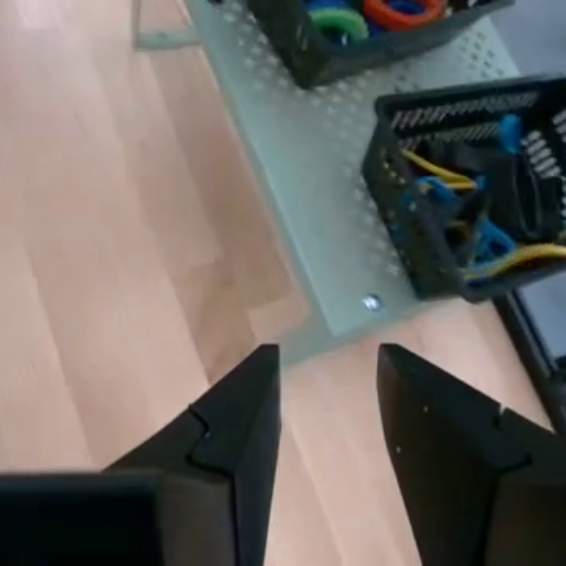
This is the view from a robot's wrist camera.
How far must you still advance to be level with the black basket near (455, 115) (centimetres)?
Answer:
Roughly 21.0 centimetres
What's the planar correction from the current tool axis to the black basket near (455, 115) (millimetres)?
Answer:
Right by 85 millimetres, then up by 42 millimetres
